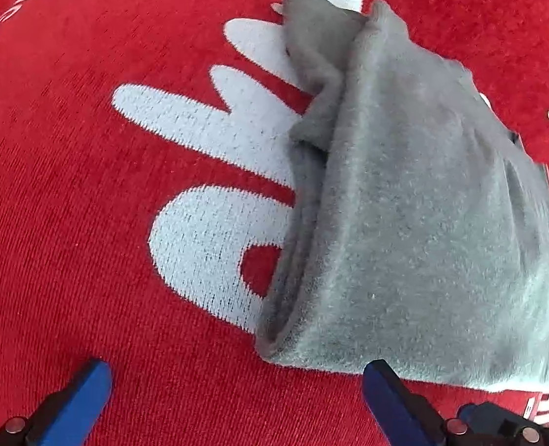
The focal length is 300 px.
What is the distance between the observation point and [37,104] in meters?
0.122

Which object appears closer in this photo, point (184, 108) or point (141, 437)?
point (141, 437)

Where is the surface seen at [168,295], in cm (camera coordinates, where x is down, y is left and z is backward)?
(3.0, 4.5, -12.2)

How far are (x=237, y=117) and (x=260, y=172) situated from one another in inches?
1.31

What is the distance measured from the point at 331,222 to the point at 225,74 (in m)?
0.102

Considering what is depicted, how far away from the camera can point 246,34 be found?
0.173 meters

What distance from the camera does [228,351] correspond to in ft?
0.406

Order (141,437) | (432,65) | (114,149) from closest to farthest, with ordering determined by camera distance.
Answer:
1. (141,437)
2. (114,149)
3. (432,65)

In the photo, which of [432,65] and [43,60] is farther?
[432,65]

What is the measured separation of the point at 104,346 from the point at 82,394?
34mm

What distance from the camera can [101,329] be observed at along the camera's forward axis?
10.8 cm

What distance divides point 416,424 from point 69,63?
0.238 m

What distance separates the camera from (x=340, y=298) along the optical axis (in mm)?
128

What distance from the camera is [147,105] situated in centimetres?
13.8

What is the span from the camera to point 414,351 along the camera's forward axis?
0.452 ft

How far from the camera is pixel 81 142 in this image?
0.125 metres

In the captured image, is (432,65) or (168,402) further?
(432,65)

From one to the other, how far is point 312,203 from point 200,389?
0.326 ft

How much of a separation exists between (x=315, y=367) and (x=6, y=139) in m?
0.198

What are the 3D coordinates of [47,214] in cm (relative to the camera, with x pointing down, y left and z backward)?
(-0.8, 10.3, -11.1)

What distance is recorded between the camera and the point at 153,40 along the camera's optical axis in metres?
0.153

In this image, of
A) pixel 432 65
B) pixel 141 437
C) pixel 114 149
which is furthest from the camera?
pixel 432 65

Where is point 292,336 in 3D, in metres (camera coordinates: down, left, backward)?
(0.046, -0.008, -0.118)
